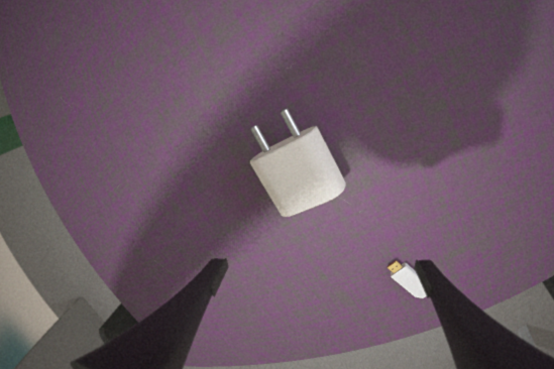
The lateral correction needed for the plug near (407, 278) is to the right.
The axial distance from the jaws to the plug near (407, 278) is 6.0cm.
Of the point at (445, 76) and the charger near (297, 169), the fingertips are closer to the charger near (297, 169).
